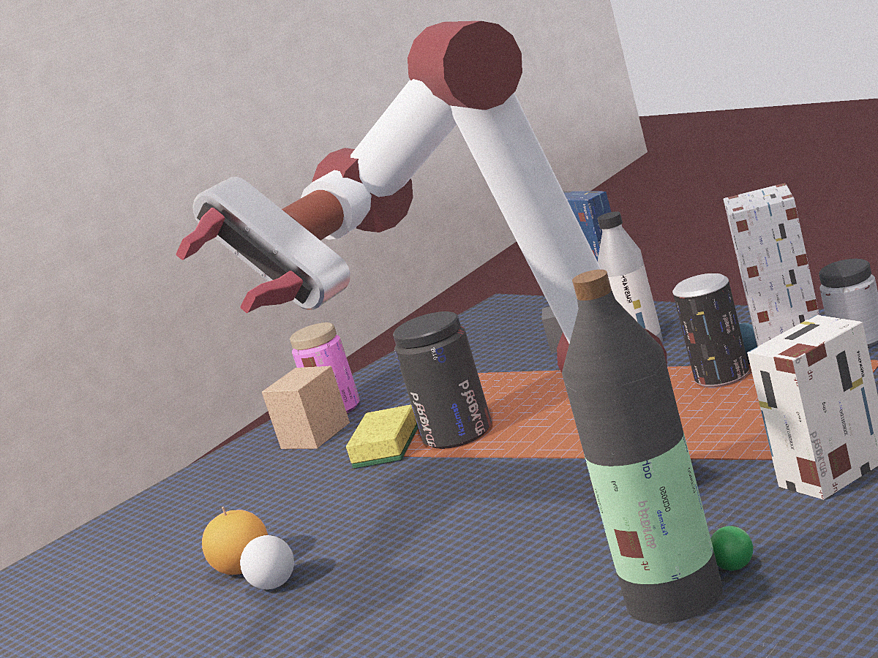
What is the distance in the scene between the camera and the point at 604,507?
1299mm

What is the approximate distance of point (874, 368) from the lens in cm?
169.3

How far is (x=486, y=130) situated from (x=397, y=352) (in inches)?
18.55

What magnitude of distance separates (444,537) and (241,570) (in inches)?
8.53

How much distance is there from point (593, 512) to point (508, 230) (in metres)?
4.52

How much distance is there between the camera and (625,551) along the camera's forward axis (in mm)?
1300

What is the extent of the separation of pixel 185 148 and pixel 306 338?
281.9 centimetres

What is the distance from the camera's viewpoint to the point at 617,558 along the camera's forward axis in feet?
4.31

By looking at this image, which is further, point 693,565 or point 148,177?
point 148,177

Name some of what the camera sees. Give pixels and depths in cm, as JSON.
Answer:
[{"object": "box", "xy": [771, 260], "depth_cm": 169.5}]

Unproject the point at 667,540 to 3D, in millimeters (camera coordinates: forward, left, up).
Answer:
(1284, -195, -181)

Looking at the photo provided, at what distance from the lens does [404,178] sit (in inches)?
58.92

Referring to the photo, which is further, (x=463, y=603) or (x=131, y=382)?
(x=131, y=382)

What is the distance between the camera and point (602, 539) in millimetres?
1493

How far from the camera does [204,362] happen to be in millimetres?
4735

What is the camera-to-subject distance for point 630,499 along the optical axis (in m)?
1.27

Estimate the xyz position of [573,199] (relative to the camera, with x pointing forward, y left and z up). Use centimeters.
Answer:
(206.5, -18.5, 17.7)

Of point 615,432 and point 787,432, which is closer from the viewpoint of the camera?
point 615,432
